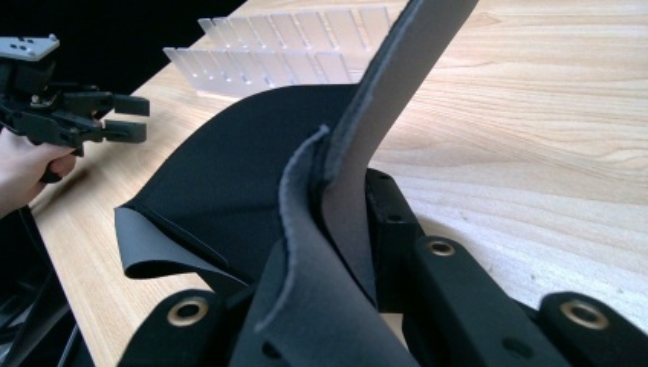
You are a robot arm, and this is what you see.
Prompt: Quick one: how much further out is the surface at column 358, row 19 than the surface at column 494, row 194? Round it. Don't use digits.
Response: nine centimetres

Prompt: is the surface at column 563, row 136 closer than 50 centimetres to the camera
Response: yes

Prompt: How far back from the lens is the surface at column 86, row 228? Round it. Don't use digits.
Response: thirty-five centimetres

Prompt: What is the Euclidean distance between the surface at column 494, row 194 and the surface at column 497, row 159? Round it. Don't use digits.
Response: three centimetres

Prompt: what is distance of the surface at column 355, row 38 to the camera
Round it. Don't use digits.
Response: thirty-one centimetres

Prompt: Which is at a greater distance from the camera, the surface at column 294, row 52 or the surface at column 497, row 159?
Response: the surface at column 294, row 52

Prompt: Estimate the distance that separates the surface at column 86, row 228 and the surface at column 358, row 19. Round it. Don't use digits.
Response: thirty-five centimetres

